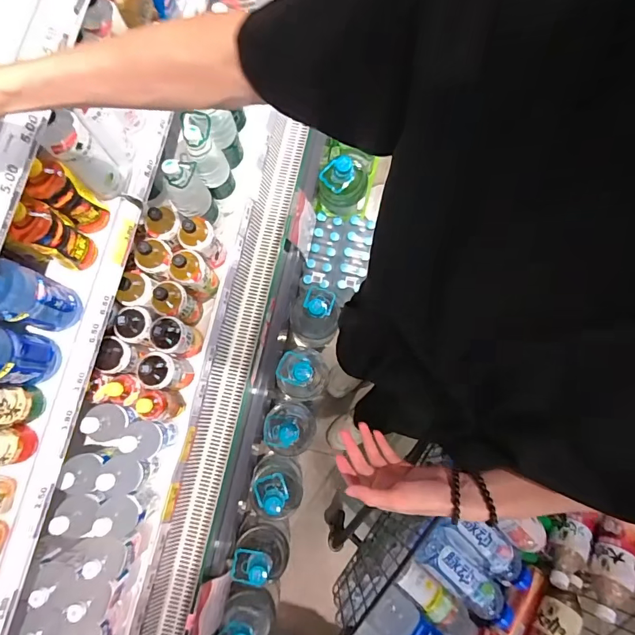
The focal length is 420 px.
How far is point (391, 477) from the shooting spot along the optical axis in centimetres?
51.0

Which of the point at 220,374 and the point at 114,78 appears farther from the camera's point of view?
the point at 220,374

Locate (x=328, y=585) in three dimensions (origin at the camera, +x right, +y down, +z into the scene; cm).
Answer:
(4.1, 97.9, 153.8)

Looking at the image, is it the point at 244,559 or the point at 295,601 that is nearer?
the point at 244,559

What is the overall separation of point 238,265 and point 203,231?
195 mm

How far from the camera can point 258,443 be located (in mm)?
1556

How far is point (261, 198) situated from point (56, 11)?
798 mm

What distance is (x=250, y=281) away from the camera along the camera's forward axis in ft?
4.276

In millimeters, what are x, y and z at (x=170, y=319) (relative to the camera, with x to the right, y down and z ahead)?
(-355, 5, 1022)

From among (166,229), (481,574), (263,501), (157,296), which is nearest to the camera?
(481,574)

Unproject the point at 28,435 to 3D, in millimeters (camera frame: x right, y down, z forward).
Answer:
(-489, 200, 713)

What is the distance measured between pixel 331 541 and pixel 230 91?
1.386m

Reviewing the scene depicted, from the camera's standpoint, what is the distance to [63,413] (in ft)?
2.487

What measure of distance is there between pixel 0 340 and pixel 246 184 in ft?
2.788

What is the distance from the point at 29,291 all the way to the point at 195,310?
1.741 ft

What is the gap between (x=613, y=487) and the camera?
35.7 cm

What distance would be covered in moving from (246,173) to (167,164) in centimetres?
41.0

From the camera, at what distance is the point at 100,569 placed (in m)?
0.880

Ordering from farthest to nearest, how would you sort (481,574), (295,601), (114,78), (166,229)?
(295,601) → (166,229) → (481,574) → (114,78)

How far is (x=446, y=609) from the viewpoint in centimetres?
81.9

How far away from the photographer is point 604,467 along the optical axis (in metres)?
0.358

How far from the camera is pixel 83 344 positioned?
786 mm
